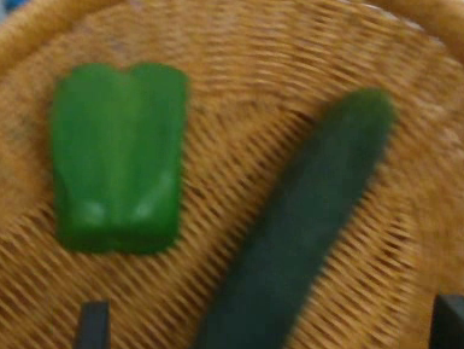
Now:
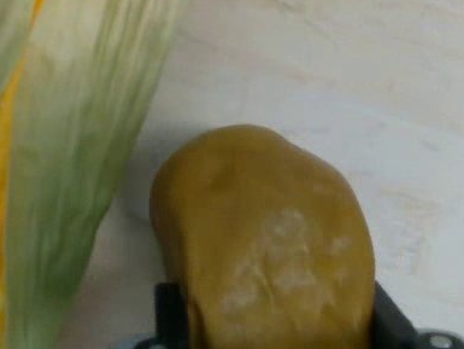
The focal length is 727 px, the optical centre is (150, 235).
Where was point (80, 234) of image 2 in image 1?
out of view
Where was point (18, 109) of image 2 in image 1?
out of view
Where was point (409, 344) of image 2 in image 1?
on the gripper
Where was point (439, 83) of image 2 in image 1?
out of view
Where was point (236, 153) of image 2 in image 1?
out of view
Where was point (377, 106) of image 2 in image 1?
out of view
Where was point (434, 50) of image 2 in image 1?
out of view
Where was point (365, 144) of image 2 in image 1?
out of view
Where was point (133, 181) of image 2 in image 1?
out of view
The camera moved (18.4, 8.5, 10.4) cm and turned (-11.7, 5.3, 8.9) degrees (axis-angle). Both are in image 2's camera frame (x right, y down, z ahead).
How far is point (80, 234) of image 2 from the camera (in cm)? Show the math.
Same point in image 1: out of view, so can't triangulate
Estimated depth ≈ 19.4 cm
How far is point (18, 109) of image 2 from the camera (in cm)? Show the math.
Same point in image 1: out of view, so can't triangulate
Estimated depth ≈ 18.4 cm
